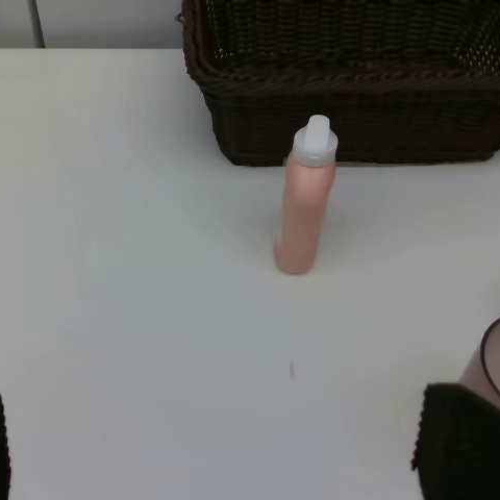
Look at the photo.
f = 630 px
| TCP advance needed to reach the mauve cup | 17 cm |
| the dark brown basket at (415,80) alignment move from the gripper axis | 16 cm right and 1 cm up |
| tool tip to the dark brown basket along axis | 37 cm |
